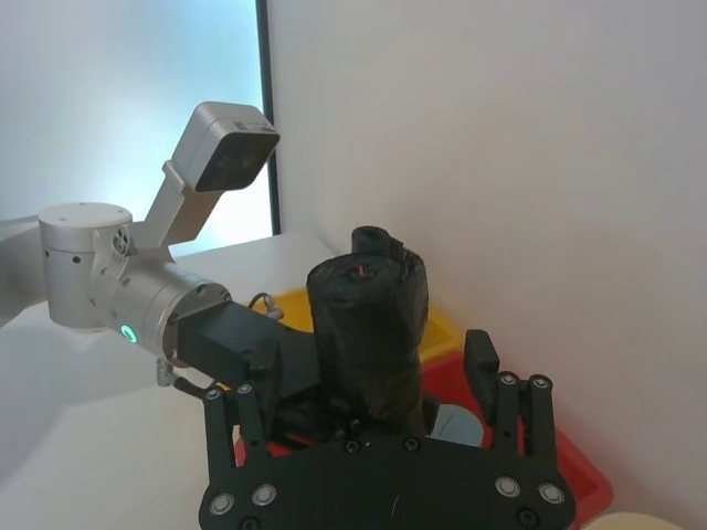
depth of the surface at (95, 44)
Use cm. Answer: roughly 74.8cm
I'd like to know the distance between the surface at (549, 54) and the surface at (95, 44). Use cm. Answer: roughly 76.4cm
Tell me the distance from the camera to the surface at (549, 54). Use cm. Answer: roughly 33.6cm
